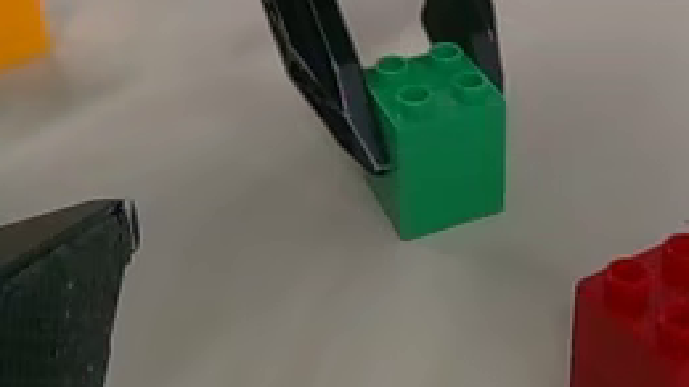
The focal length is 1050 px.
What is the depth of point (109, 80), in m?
0.36
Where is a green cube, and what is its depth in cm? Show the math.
Position in the image: (438, 102)
Endpoints: (435, 46), (440, 229)
Apparent span = √((440 − 435)² + (229 − 46)²) = 183 px
Real span ≈ 5.0 cm
Depth = focal length × real span ÷ apparent span = 1050 × 5.0 ÷ 183 = 28.7 cm
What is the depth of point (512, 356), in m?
0.24
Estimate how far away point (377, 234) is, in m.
0.28
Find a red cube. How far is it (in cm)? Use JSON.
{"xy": [679, 340], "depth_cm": 19.7}
